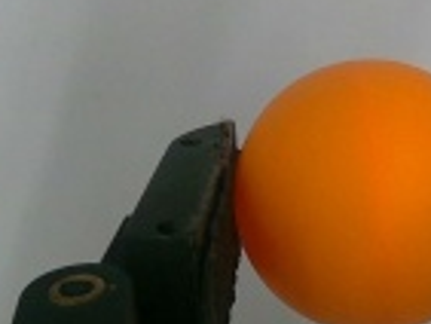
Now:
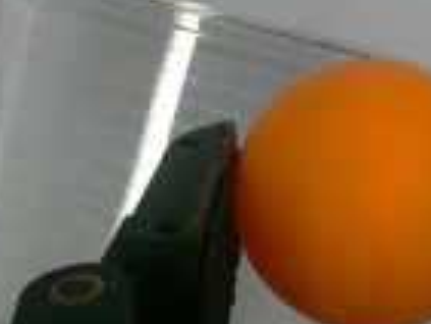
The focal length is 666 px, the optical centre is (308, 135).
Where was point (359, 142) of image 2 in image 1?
moved
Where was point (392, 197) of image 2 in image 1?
moved
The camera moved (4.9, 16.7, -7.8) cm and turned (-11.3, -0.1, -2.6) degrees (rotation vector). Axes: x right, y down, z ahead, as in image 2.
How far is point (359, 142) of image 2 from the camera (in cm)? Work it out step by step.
In image 1: it moved, so can't triangulate
Estimated depth ≈ 8.1 cm
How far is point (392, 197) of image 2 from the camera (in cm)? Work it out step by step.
In image 1: it moved, so can't triangulate
Estimated depth ≈ 7.8 cm
